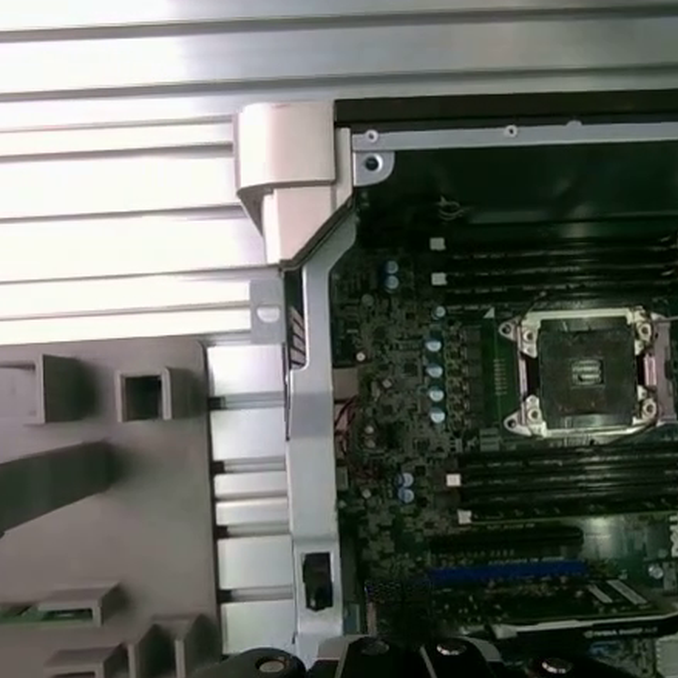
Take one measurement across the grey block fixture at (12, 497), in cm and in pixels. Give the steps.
Actual span ~ 2.9 cm
Endpoints: (6, 462), (18, 526)
Span in pixels = sqrt((18 - 6)**2 + (526 - 462)**2) = 65 px
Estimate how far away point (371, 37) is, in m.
0.391
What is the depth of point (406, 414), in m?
0.362
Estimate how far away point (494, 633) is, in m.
0.296
